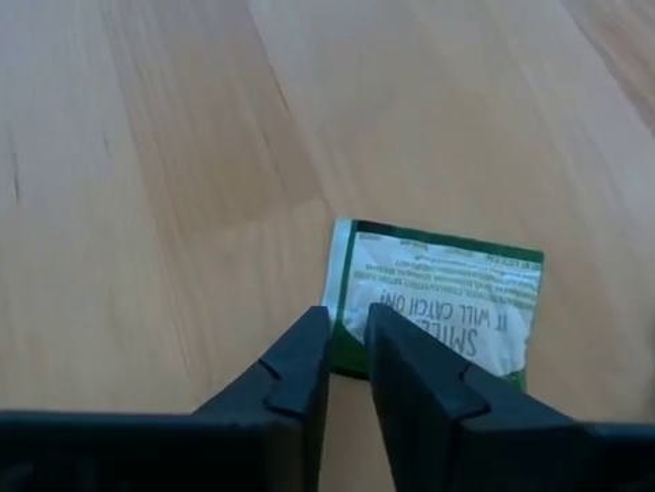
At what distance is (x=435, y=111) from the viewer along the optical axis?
0.388ft

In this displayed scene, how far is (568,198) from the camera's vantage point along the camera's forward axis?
0.364 ft

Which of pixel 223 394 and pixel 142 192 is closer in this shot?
pixel 223 394

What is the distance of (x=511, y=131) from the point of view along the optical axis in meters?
0.117

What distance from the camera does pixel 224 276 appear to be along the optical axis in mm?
104

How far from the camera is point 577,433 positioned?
0.124ft

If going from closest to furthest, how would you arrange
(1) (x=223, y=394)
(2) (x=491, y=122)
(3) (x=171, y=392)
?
(1) (x=223, y=394) → (3) (x=171, y=392) → (2) (x=491, y=122)

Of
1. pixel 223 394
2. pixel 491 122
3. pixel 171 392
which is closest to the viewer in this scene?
pixel 223 394

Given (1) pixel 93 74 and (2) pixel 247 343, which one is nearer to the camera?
(2) pixel 247 343

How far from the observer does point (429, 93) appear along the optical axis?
0.120m

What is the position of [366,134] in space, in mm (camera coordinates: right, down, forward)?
(10, -29, 116)

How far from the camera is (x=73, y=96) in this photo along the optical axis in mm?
119

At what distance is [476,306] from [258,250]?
5.2 centimetres

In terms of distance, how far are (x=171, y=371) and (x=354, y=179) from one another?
2.49 inches

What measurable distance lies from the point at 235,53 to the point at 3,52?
0.231 ft

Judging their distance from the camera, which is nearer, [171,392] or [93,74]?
[171,392]

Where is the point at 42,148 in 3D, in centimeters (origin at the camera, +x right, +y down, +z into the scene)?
(-7.7, -2.7, 11.4)

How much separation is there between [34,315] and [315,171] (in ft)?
0.253

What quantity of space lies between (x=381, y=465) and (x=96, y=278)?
3.08 inches

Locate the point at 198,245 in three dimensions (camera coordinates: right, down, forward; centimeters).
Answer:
(-3.2, 0.0, 10.6)

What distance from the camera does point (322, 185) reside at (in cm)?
11.2

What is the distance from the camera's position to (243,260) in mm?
105
